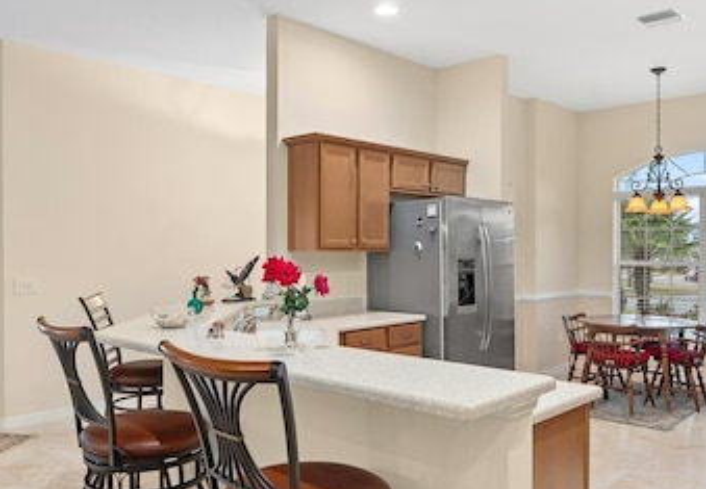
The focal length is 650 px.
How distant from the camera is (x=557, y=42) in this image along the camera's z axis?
5.23 metres

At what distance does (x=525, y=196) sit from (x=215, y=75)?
11.3ft

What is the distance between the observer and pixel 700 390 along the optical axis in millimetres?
6141

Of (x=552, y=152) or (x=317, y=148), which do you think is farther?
(x=552, y=152)

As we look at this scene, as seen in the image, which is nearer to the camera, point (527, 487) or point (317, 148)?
point (527, 487)

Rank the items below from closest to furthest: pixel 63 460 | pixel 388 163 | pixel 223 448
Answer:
pixel 223 448 < pixel 63 460 < pixel 388 163

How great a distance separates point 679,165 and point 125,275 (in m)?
5.83

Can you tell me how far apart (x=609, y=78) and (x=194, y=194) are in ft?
13.4

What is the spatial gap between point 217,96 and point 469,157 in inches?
98.4

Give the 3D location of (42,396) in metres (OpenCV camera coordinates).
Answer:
(-2.49, 1.22, 5.10)

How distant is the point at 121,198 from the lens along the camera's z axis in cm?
557

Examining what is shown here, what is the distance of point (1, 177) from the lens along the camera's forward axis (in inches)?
191

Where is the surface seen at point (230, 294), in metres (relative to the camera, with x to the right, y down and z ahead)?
(-0.98, 0.39, 5.08)

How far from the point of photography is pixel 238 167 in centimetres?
647

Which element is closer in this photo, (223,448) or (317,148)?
(223,448)

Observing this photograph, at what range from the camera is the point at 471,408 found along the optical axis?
1.48 meters

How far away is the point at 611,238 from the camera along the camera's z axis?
24.6 ft

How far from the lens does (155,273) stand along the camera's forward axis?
19.1ft

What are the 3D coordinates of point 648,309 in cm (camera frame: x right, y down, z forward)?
(325, 71, 730)

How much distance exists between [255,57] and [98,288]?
2.35m

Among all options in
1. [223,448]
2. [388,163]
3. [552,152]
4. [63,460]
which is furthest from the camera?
[552,152]

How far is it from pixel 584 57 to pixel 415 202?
2.09 metres

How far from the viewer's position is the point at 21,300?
16.3 ft
